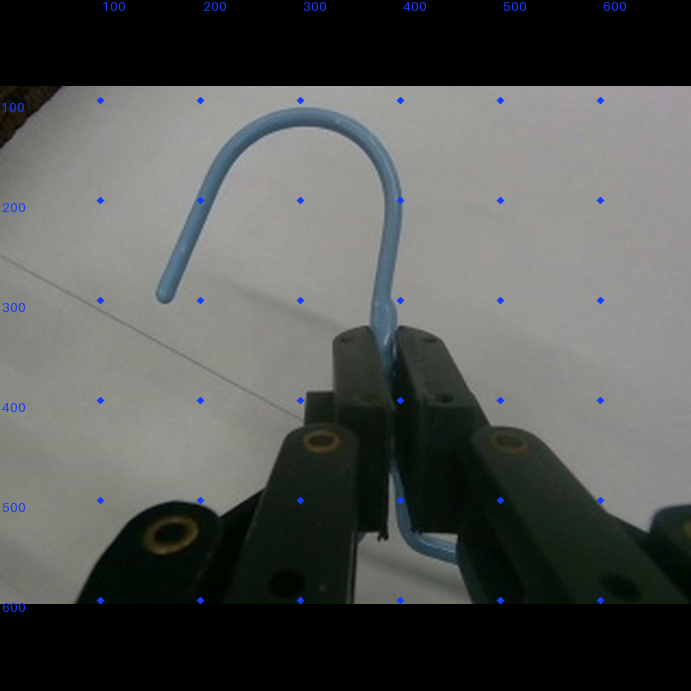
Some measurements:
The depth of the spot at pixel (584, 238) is eighteen centimetres.
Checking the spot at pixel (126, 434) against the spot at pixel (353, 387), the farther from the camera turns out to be the spot at pixel (126, 434).
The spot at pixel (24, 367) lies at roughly eighteen centimetres from the camera.
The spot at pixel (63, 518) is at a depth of sixteen centimetres.
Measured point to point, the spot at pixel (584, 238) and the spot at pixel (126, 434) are eighteen centimetres apart.
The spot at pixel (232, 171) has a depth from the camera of twenty-one centimetres.
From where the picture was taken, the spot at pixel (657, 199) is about eighteen centimetres away.
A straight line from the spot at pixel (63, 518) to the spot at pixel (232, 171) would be fifteen centimetres long.
